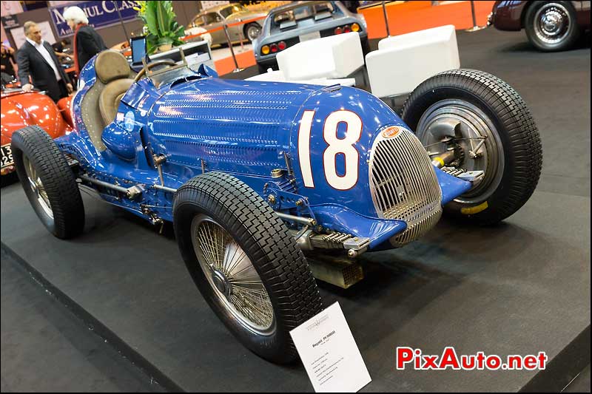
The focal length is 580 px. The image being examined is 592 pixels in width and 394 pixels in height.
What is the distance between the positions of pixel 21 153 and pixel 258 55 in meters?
5.02

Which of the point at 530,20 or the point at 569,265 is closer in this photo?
the point at 569,265

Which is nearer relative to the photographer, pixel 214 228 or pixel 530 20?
pixel 214 228

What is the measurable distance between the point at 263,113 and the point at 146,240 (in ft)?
5.93

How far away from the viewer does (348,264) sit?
10.2ft

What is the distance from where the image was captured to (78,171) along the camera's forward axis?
15.8 feet

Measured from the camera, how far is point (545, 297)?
2.87 m

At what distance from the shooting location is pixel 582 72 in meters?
6.34

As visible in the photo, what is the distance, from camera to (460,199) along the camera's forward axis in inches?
146

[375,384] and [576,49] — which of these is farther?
[576,49]

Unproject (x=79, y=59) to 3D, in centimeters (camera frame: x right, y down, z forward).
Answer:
(-280, -178, 751)

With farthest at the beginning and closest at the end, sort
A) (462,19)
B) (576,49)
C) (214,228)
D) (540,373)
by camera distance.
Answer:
1. (462,19)
2. (576,49)
3. (214,228)
4. (540,373)

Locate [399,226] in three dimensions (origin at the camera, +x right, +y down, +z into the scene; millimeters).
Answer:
(495, 141, 2760)

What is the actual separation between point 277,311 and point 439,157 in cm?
155

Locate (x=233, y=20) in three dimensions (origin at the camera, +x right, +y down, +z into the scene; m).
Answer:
(-1.54, -4.36, 14.29)

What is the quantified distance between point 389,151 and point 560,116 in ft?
10.4

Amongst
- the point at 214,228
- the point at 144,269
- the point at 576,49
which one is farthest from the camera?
the point at 576,49

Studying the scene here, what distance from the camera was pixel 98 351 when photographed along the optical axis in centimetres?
334

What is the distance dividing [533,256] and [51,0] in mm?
11863

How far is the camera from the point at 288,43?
9.05m

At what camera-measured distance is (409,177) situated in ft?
9.46

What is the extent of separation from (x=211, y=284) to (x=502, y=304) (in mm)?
1504

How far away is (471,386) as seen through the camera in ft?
7.93
